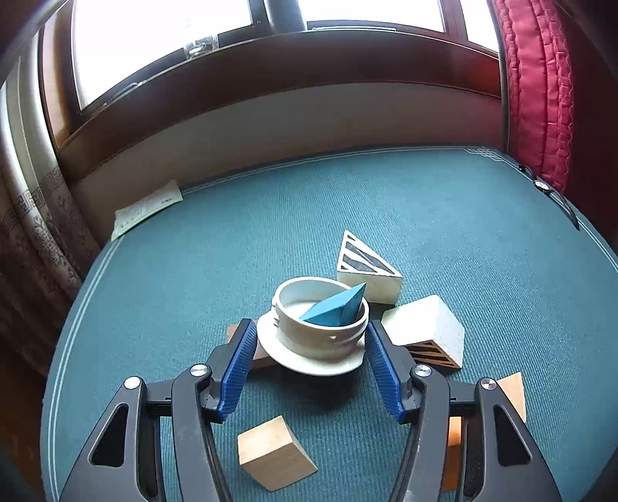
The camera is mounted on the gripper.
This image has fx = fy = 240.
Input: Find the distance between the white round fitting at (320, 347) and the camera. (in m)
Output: ~0.106 m
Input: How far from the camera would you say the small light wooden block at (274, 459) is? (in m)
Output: ~0.083 m
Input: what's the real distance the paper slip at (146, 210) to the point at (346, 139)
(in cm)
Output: ~37.6 cm
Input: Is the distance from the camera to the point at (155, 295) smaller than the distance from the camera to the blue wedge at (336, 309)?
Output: No
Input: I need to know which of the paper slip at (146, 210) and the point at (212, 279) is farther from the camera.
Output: The paper slip at (146, 210)
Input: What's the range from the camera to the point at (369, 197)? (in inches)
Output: ~10.1 in
